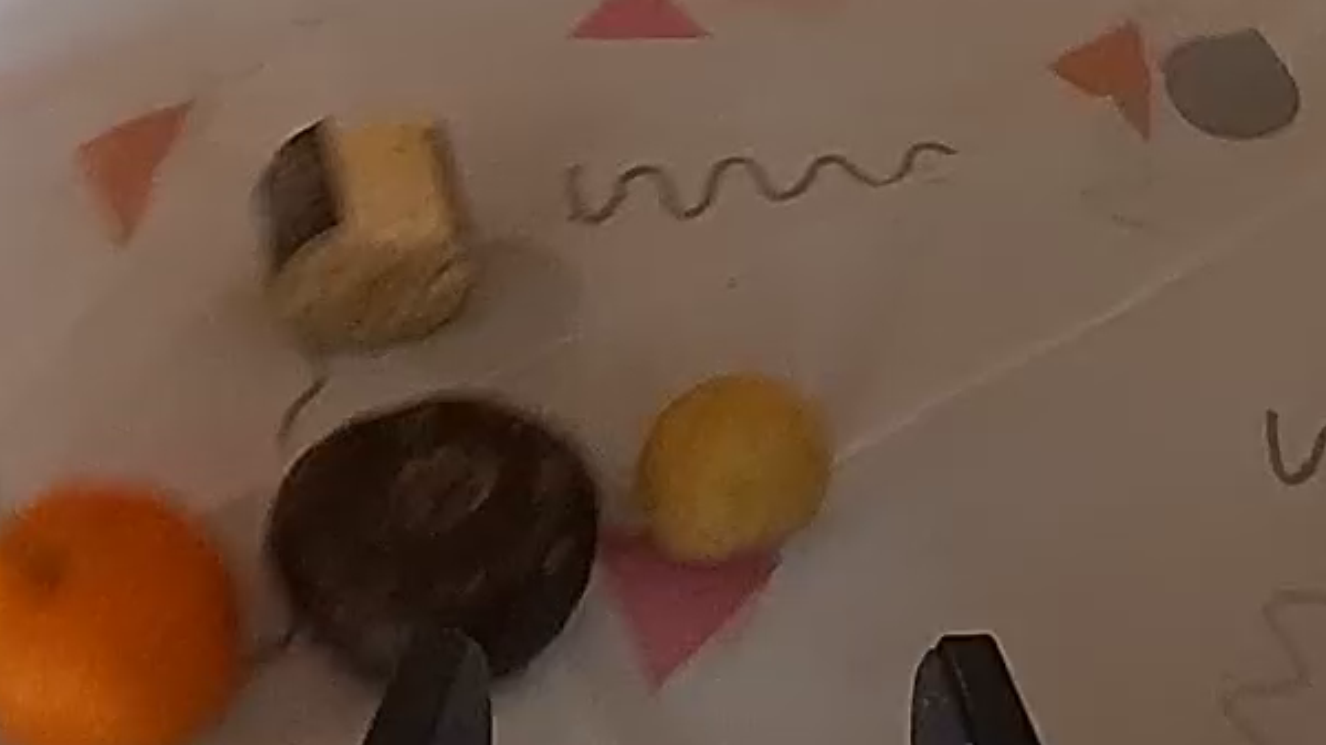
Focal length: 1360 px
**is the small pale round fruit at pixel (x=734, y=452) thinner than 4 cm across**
Yes

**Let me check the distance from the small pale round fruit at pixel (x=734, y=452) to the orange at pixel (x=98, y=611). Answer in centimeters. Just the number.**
8.5

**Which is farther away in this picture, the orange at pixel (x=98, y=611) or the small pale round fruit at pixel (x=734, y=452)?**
small pale round fruit

